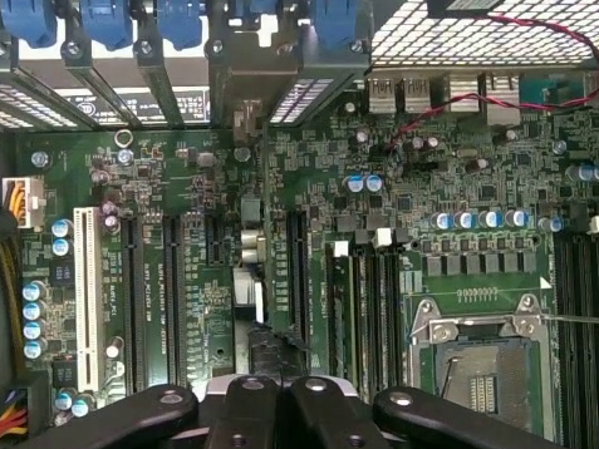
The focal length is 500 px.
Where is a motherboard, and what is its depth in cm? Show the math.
Location: (398, 255)
Endpoints: (24, 265), (554, 262)
Size in the image = √((554 - 24)² + (265 - 262)²) = 530 px
True size ≈ 27.4 cm
Depth = focal length × true size / size in the image = 500 × 27.4 / 530 = 25.8 cm
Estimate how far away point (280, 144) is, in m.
0.254
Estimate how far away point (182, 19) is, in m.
0.129
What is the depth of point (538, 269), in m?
0.261
